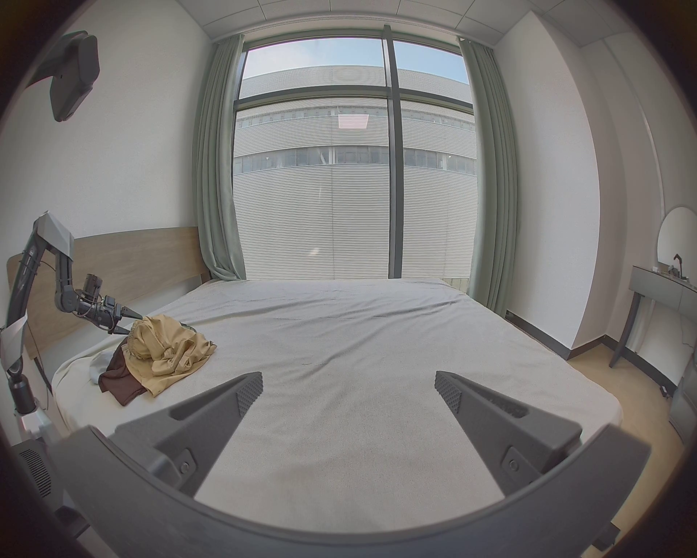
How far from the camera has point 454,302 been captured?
96.4 cm

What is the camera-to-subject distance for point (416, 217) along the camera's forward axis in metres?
1.40

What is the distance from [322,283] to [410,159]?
1188mm

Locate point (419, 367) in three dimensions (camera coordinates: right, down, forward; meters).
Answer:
(0.207, 0.255, 0.496)

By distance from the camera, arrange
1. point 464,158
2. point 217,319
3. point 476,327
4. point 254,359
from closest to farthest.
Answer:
point 254,359
point 476,327
point 217,319
point 464,158

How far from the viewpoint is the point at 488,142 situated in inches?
43.07

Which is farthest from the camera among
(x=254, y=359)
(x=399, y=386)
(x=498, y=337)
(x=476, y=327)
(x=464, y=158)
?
(x=464, y=158)

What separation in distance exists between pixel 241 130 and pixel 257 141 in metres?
0.22

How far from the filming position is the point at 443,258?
1465mm

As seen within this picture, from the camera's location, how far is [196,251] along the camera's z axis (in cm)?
126.6

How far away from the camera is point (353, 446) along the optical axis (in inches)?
11.23

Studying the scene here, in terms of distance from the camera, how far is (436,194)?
1.35m

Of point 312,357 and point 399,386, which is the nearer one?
point 399,386

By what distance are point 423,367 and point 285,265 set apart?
4.500 feet

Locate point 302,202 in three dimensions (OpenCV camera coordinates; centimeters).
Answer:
(-37.2, -62.1, 145.9)

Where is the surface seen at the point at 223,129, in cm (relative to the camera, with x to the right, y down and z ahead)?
(-101.0, -120.9, 109.7)

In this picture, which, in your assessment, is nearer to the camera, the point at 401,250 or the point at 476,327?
the point at 476,327

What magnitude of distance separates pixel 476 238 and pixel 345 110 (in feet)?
5.05

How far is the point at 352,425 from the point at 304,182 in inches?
62.41

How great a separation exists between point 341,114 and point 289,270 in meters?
1.42

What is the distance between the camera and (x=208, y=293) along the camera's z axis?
113.0 centimetres

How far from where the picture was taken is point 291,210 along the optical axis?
57.82 inches

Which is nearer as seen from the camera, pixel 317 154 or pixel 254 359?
pixel 254 359
